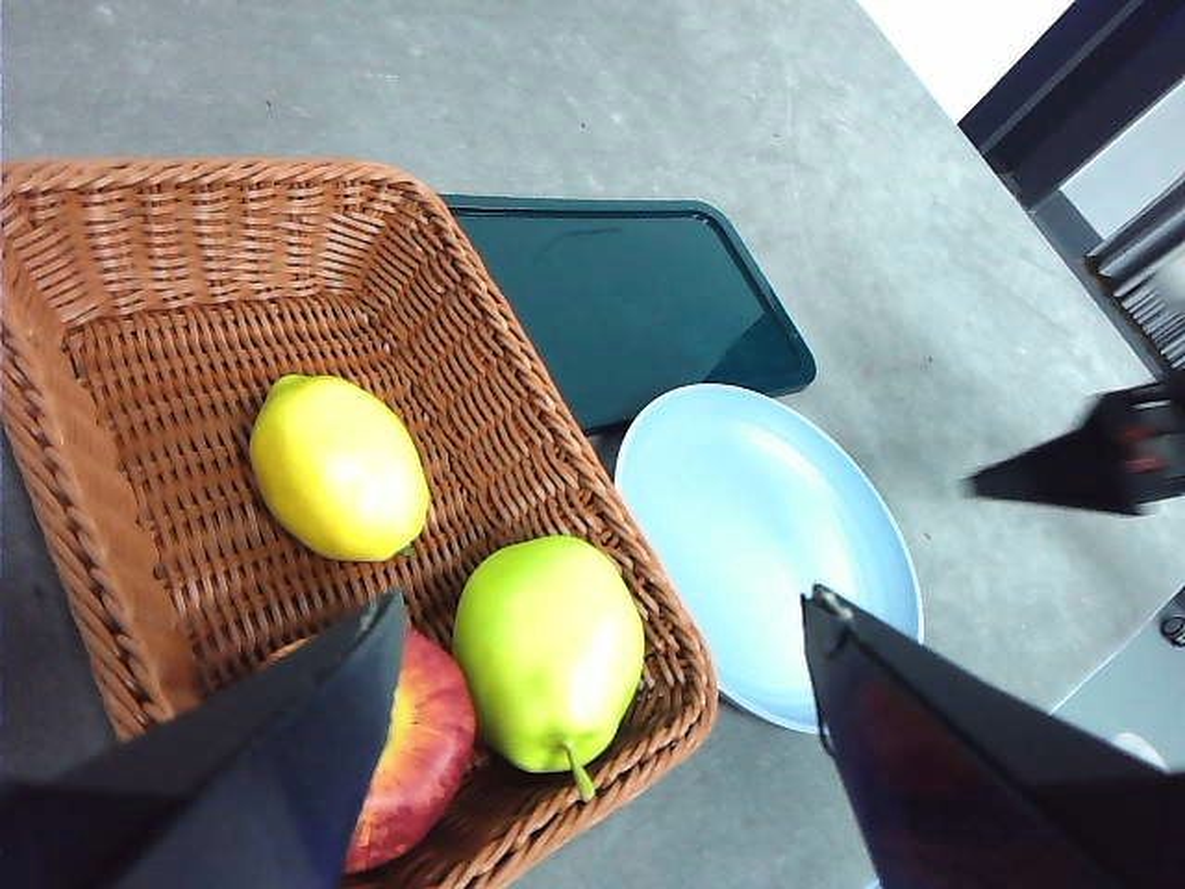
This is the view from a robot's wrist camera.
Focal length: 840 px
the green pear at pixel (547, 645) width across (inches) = 2.8
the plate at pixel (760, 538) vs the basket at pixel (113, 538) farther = plate
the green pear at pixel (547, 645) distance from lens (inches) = 11.1
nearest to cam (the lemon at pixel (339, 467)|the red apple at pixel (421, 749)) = red apple
